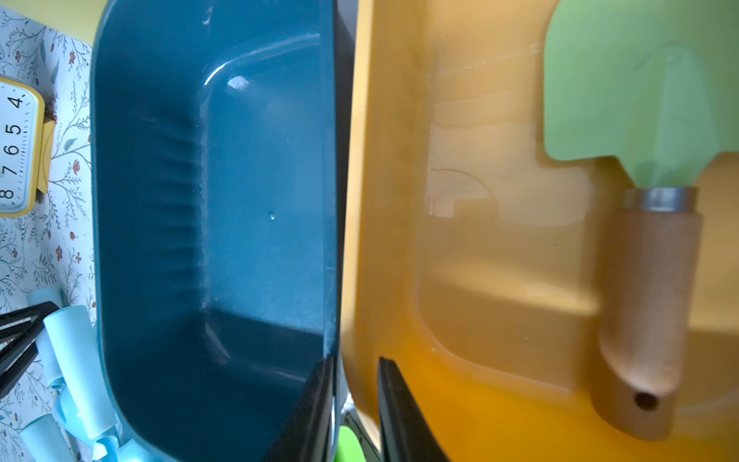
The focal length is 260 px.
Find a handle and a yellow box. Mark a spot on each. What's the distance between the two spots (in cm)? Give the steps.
Handle: at (642, 335), depth ≈ 9.4 cm
Yellow box: at (475, 266), depth ≈ 13.4 cm
Difference in the image plane ≈ 4.6 cm
Depth difference = 13.4 - 9.4 = 4.0 cm
Distance = √(difference in the image plane² + depth difference²) = √(4.6² + 4.0²) = 6.1 cm
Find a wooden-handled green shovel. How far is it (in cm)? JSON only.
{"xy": [642, 60], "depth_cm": 9.9}
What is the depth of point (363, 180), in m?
0.087
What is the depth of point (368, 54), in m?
0.084
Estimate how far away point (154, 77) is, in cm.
17.3
